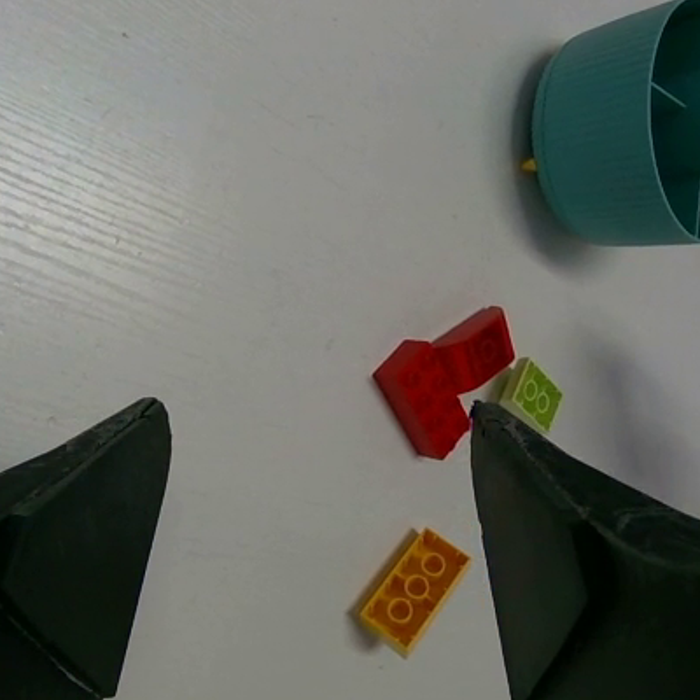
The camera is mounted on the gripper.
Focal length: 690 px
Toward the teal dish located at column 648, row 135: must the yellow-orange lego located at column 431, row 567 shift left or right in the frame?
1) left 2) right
2

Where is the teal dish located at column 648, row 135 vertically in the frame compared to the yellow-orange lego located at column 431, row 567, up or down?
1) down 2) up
2

